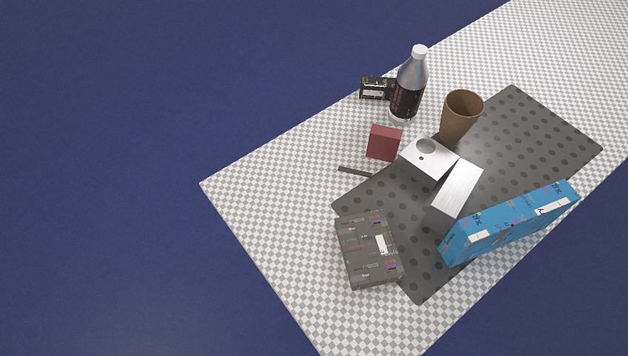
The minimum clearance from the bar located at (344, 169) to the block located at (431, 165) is 5.7 centimeters.
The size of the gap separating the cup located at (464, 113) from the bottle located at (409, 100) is 4.7 centimeters.
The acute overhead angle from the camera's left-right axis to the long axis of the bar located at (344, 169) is 15 deg.
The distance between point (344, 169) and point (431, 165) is 18.0 centimeters.
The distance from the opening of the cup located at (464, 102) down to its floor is 10.3 centimeters.
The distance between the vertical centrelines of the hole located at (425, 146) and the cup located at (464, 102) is 9.7 centimeters.
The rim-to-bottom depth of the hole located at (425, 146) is 1.6 centimeters.
